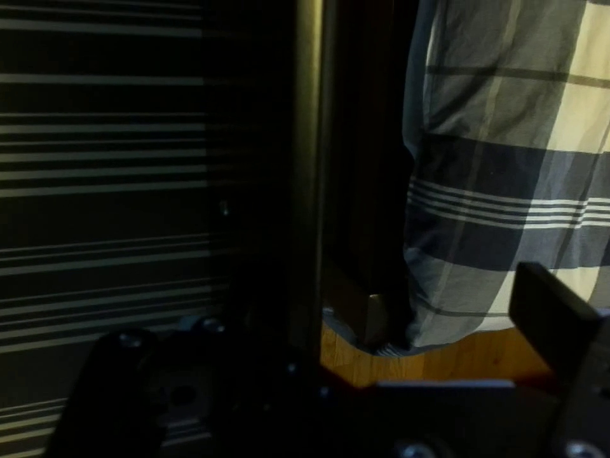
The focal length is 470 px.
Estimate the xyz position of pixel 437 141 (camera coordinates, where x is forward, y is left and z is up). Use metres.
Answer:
(0.582, -0.164, 0.108)

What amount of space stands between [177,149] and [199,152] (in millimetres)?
12

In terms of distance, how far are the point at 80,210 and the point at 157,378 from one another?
0.17 metres

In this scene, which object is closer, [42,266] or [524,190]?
[42,266]

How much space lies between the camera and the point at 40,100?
22.2 cm

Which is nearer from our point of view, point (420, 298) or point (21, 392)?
point (21, 392)

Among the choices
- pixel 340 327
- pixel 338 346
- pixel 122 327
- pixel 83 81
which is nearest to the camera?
pixel 83 81

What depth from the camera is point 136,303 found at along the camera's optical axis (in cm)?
27.1

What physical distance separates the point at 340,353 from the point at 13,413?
115.7cm

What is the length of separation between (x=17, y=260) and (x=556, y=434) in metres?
0.26

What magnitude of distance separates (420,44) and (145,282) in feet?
1.53

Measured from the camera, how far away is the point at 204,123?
0.822 ft

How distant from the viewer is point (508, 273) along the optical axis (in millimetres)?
607

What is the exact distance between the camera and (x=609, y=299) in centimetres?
68.9

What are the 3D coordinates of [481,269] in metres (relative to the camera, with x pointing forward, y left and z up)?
(0.604, -0.227, -0.052)

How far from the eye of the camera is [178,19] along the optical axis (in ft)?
0.75

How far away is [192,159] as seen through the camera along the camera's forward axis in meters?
0.26

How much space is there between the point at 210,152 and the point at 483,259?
0.46 m

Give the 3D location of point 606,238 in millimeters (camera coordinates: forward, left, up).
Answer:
(635, -404, -12)

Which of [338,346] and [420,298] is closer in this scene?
[420,298]

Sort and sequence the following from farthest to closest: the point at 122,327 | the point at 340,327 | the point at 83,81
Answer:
the point at 340,327 → the point at 122,327 → the point at 83,81

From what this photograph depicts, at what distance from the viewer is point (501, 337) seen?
60.75 inches

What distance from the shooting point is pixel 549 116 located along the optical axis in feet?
1.75
